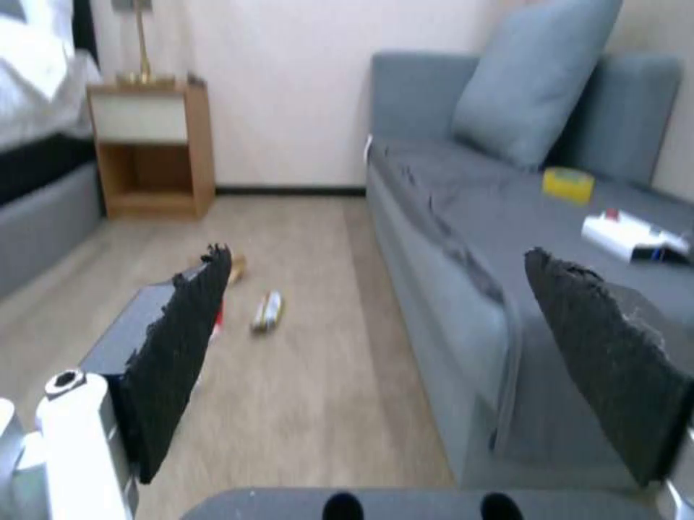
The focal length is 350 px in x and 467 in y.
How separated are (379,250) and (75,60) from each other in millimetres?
1407

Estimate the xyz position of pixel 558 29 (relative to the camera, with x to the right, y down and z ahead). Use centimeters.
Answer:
(68.0, -55.7, 112.2)

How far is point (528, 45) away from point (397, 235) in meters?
0.74

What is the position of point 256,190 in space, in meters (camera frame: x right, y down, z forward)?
(-0.492, -0.288, 1.919)

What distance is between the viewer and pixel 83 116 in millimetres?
1446

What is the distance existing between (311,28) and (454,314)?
149.1cm

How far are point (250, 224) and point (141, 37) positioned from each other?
74.1 cm

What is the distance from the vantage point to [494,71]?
4.522ft

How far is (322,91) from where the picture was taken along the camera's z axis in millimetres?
1802

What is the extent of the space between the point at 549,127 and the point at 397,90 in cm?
74.6

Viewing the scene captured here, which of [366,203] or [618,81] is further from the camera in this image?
[366,203]

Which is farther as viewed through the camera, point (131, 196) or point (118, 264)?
point (131, 196)

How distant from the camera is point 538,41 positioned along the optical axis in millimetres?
1185

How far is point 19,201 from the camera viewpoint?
1.12m

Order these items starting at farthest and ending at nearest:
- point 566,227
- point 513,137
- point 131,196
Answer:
point 131,196, point 513,137, point 566,227

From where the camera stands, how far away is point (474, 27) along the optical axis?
1.76 meters

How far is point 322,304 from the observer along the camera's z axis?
1.12 meters

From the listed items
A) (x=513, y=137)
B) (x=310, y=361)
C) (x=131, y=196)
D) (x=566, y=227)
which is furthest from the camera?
(x=131, y=196)

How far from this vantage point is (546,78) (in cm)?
112.2

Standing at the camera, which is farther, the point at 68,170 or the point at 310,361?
the point at 68,170

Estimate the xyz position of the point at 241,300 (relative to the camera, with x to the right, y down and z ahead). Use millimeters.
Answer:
(-334, 96, 1115)

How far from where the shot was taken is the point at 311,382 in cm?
85.3

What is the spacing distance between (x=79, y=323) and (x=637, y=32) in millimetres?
1853
